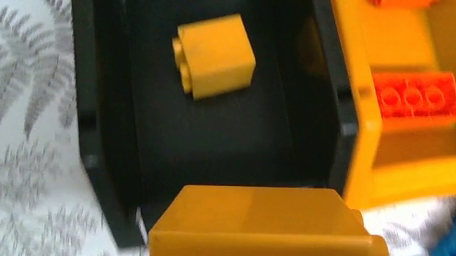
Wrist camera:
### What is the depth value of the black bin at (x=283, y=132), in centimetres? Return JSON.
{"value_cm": 23.6}

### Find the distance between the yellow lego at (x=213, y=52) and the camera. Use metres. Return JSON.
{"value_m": 0.205}

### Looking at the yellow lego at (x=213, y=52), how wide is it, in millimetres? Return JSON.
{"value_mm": 44}

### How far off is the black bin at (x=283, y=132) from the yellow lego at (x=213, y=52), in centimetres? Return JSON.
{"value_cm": 6.8}

